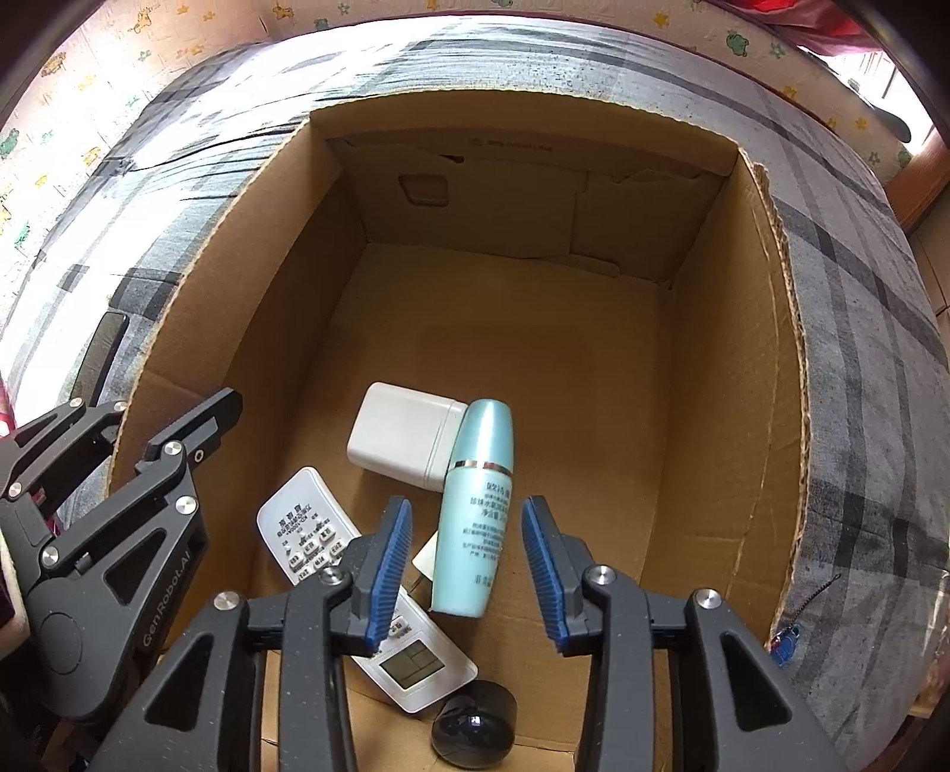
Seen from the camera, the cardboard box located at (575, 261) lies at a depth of 20.3 cm.
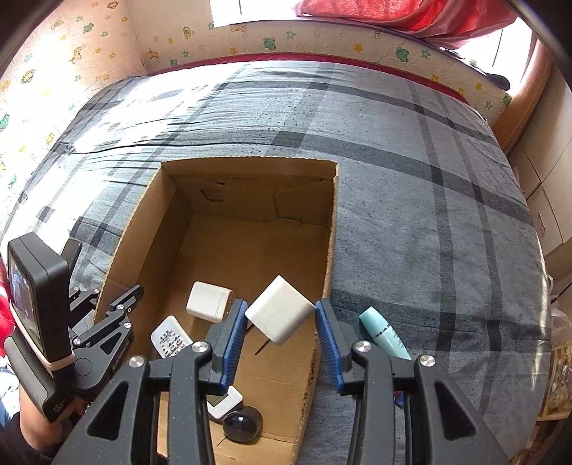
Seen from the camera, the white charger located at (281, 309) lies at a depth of 11.1 cm.
